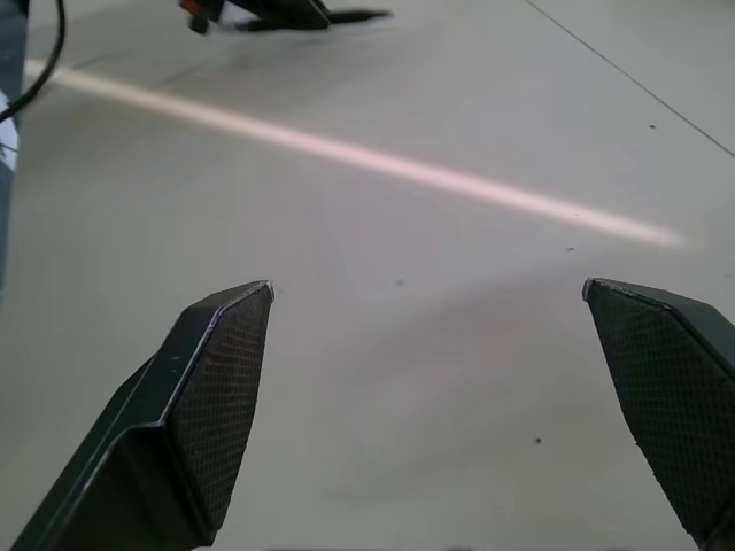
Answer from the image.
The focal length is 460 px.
[INFO] pixel (136,381) observed depth: 63 mm
[INFO] depth to pixel (629,397): 85 mm
[INFO] estimated depth of pixel (554,45): 336 mm
